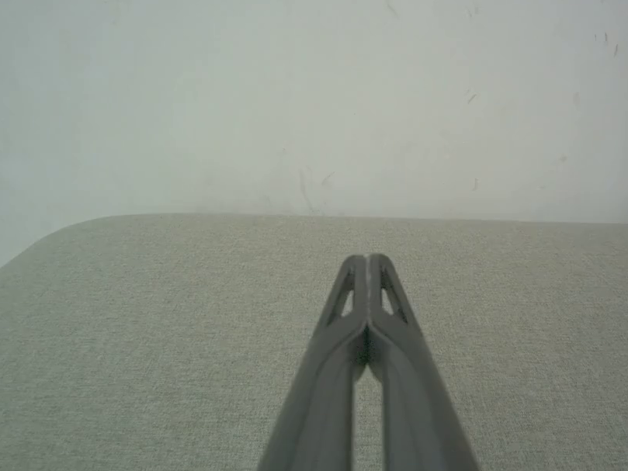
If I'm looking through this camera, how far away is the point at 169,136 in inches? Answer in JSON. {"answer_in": 23.2}
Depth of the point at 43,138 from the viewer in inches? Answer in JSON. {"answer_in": 24.4}
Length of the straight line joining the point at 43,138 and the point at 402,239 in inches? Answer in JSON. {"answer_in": 21.9}
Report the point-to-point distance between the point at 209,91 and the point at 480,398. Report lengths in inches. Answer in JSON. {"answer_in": 19.6}
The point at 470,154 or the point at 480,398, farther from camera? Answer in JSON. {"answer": "point at 470,154"}
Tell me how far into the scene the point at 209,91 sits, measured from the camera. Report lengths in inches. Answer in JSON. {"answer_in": 21.4}
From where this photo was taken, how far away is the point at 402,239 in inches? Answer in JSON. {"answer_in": 15.9}
